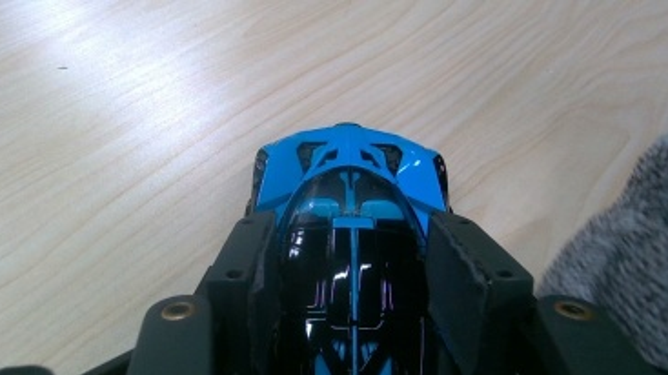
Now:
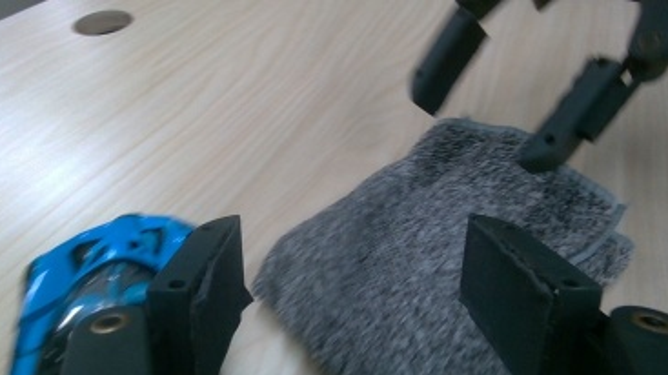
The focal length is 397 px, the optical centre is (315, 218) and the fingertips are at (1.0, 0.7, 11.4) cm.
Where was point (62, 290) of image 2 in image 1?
[294, 184]
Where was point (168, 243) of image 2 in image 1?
[406, 163]
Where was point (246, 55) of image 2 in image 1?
out of view
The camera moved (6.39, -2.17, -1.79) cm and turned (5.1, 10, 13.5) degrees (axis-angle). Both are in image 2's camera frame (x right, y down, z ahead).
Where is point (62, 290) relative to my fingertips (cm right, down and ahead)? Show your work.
In image 1: (294, 184)
Lens distortion: small
Corrected for the turn = (294, 184) rotated by (-5.1, -10, -13.5) degrees = (221, 233)
Shift in x = 221 - 62 = 159 px
Pixels from centre = 221 - 315 = -94 px
Depth = (focal length * move right - pixels from centre * move ahead) / shift = (397 * 6.39 - (-94) * (-1.79)) / 159 = (2536.83 - 168.26) / 159 = 2368.57 / 159 = 14.9 cm
Right of the camera = (x - centre x) * depth / focal length = (62 - 315) * 14.9 / 397 = -9.5 cm
Down from the camera = (y - centre y) * depth / focal length = (290 - 218) * 14.9 / 397 = 2.7 cm
Offset = (right, down, depth) - fingertips = (-9.5, 2.7, 14.9) - (1.0, 0.7, 11.4) = (-10.5, 2.0, 3.5) cm
If I closed now, would that point be between the fingertips? no
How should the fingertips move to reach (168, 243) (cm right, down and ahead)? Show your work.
In image 1: (406, 163)
Lens distortion: small
Corrected for the turn = (406, 163) rotated by (-5.1, -10, -13.5) degrees = (325, 188)
Shift in x = 325 - 168 = 157 px
Pixels from centre = 325 - 315 = 10 px
Depth = (focal length * move right - pixels from centre * move ahead) / shift = (397 * 6.39 - 10 * (-1.79)) / 157 = (2536.83 - (-17.9)) / 157 = 2554.73 / 157 = 16.3 cm
Right of the camera = (x - centre x) * depth / focal length = (168 - 315) * 16.3 / 397 = -6.0 cm
Down from the camera = (y - centre y) * depth / focal length = (243 - 218) * 16.3 / 397 = 1.0 cm
Offset = (right, down, depth) - fingertips = (-6.0, 1.0, 16.3) - (1.0, 0.7, 11.4) = (-7.0, 0.3, 4.9) cm
If I closed now, would that point be between the fingertips? no
